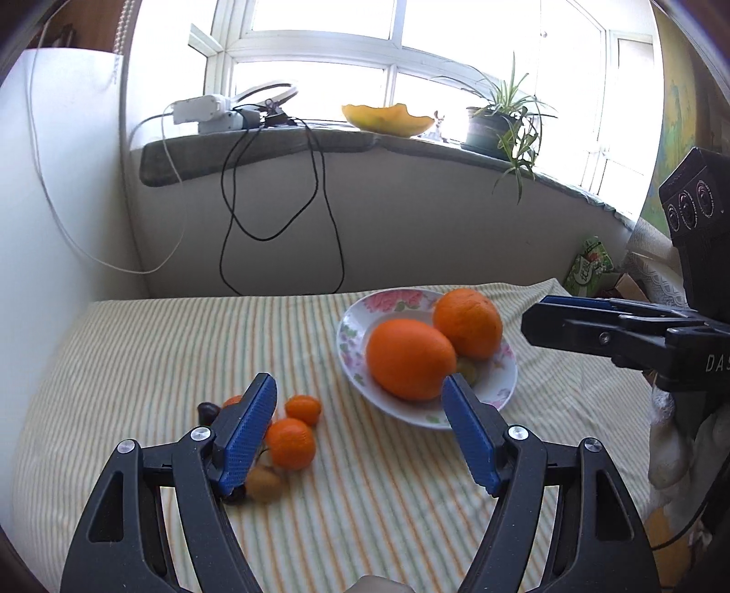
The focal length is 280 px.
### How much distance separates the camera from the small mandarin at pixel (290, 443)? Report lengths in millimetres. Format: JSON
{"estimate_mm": 163}

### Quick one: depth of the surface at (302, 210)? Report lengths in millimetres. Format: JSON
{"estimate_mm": 456}

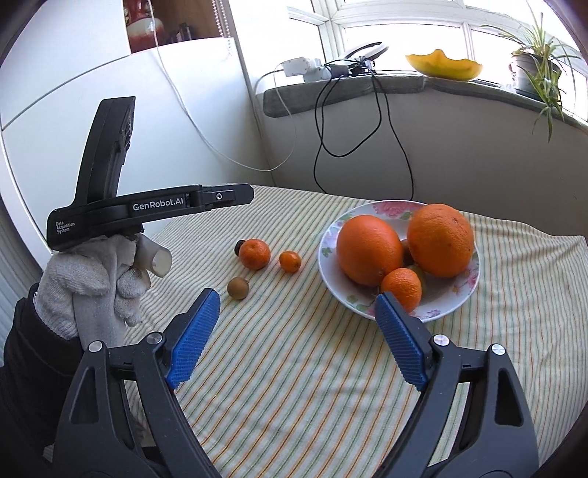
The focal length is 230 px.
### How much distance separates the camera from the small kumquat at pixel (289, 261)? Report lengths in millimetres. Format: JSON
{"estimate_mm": 260}

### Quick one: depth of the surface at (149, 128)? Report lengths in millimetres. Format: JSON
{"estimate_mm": 358}

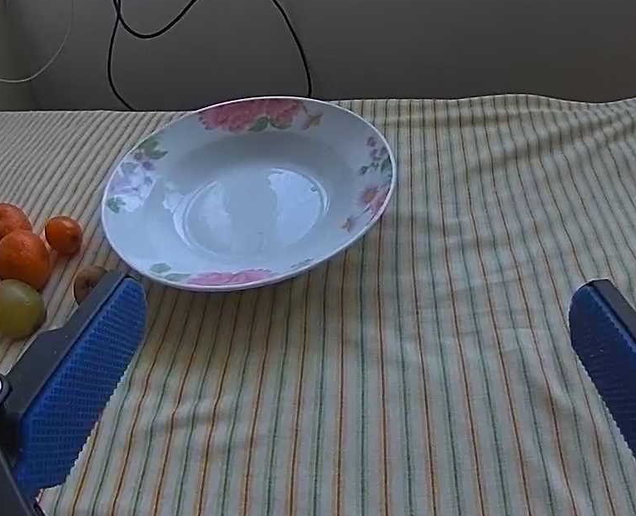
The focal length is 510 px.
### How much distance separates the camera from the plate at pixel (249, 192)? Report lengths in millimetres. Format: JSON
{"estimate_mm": 330}

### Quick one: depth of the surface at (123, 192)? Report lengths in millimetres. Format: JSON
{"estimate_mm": 305}

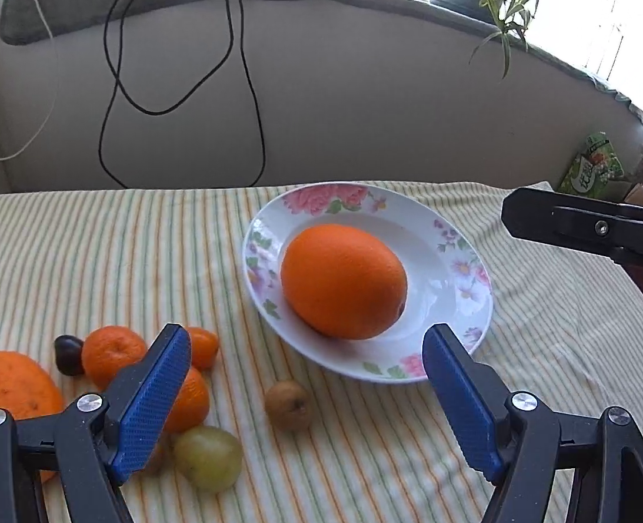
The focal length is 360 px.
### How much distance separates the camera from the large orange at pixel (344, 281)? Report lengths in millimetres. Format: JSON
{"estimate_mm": 188}

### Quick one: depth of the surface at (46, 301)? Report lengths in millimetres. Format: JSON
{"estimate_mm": 196}

